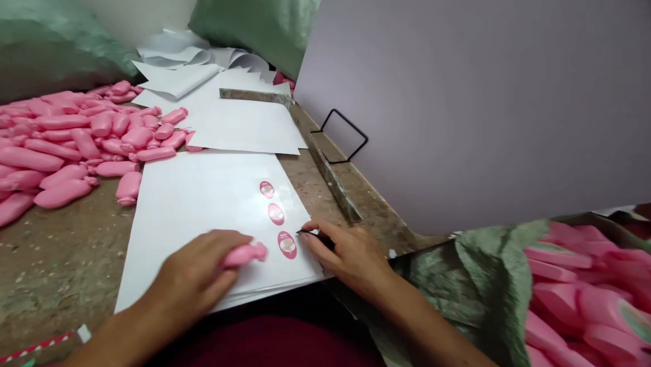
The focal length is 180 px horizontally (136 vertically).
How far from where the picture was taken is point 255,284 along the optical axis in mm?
212

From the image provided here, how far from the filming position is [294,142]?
1.404 feet

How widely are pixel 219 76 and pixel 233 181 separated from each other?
557 millimetres

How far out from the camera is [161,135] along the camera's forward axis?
0.28 m

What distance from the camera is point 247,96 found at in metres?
0.48

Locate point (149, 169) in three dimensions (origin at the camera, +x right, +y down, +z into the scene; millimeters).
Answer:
(-328, -35, 243)

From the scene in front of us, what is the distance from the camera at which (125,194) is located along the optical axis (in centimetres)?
20.0

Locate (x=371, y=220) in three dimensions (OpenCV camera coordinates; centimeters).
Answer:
(7.3, 8.6, 37.0)

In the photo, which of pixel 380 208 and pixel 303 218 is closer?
pixel 303 218

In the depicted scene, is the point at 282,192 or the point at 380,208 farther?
the point at 380,208

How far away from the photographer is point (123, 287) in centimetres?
14.9

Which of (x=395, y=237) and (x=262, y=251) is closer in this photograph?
(x=262, y=251)

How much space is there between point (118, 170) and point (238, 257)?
321 millimetres

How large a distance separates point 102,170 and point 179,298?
339 millimetres

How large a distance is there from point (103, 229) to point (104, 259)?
0.06 m

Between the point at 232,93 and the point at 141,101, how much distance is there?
10.60 inches

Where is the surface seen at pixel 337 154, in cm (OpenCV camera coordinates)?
(2.2, -9.1, 45.6)

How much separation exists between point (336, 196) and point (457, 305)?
24.3 cm

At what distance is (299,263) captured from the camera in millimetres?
254

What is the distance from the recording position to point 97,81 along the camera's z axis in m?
0.28

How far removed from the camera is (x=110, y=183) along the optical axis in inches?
8.34
